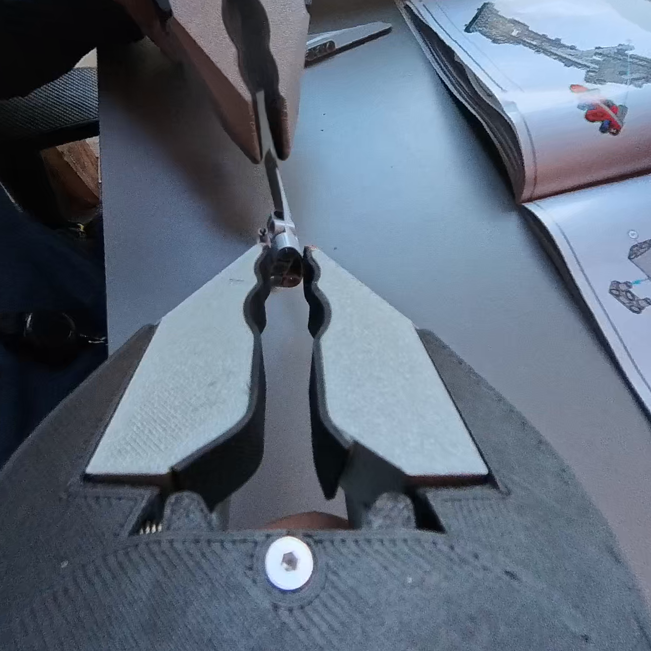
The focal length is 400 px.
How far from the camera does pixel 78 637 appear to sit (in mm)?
45

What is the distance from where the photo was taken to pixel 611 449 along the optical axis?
7.05 inches

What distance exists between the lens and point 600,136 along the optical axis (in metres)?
0.207

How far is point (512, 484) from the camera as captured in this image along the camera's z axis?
0.069 m

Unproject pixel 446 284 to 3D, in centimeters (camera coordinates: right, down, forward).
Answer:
(5.8, -2.2, 20.2)

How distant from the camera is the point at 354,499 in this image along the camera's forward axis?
80 mm

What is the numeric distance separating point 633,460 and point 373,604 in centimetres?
17.3

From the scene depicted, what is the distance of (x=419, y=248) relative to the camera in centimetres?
20.8

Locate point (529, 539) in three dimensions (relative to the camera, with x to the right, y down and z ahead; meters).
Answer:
(0.028, 0.029, 0.062)

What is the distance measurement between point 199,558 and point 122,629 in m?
0.010

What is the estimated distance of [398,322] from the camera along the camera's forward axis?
0.100 m

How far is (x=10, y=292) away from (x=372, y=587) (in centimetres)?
26.9

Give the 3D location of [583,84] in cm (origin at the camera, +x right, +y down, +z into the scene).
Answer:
(13.6, -13.0, 21.6)

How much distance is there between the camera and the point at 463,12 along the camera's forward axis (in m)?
0.261

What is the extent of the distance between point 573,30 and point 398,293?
21.7 centimetres

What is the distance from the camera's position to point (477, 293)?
0.658 ft
